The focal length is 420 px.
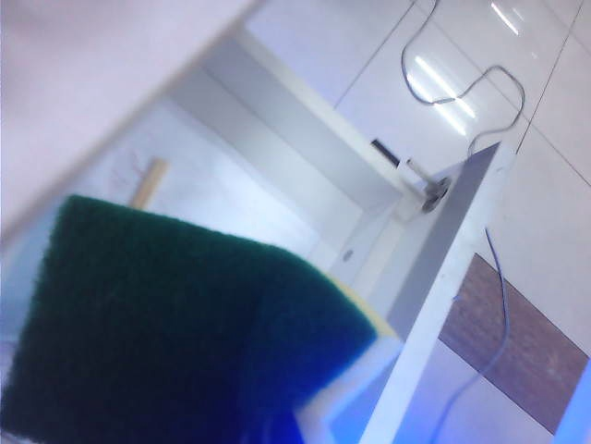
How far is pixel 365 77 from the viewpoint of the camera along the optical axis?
1.269 m

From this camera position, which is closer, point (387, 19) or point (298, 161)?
point (298, 161)

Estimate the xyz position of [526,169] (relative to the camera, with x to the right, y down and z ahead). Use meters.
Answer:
(0.783, -0.187, 1.478)

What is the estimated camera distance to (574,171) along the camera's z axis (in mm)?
1594

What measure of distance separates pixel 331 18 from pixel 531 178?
2.864 ft

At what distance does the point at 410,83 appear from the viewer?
1.340m

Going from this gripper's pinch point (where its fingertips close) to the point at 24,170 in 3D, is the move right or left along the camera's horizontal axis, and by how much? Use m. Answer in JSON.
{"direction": "left", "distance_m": 0.110}

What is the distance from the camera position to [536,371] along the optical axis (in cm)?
122.4

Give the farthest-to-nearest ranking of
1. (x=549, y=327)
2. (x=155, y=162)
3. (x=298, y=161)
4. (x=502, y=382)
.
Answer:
(x=549, y=327), (x=502, y=382), (x=298, y=161), (x=155, y=162)

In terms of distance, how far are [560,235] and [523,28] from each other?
2.760ft

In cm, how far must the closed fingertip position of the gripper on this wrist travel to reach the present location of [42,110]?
16.8

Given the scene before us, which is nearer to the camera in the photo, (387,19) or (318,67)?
(318,67)

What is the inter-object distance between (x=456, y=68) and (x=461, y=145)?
0.292 meters

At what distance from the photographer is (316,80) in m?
1.186

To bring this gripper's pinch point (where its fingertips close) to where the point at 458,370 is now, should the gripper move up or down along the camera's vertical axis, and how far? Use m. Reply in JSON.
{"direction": "down", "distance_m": 0.332}

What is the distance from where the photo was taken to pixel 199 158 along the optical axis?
389 millimetres

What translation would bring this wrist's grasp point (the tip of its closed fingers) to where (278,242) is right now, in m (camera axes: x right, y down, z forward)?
(-0.015, -0.019, 0.309)

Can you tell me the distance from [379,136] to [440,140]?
0.238m

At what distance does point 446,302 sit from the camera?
291 millimetres

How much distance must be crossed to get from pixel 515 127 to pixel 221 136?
4.628 ft

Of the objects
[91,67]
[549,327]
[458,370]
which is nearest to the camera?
[91,67]

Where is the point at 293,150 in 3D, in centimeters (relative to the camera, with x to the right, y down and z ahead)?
(-1.1, -7.6, 43.5)

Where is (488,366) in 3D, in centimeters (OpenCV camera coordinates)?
(50.4, 39.2, 115.1)

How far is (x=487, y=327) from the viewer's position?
1.192 meters

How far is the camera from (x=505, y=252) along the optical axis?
1339 millimetres

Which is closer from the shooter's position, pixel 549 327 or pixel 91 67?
pixel 91 67

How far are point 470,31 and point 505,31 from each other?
7.73 inches
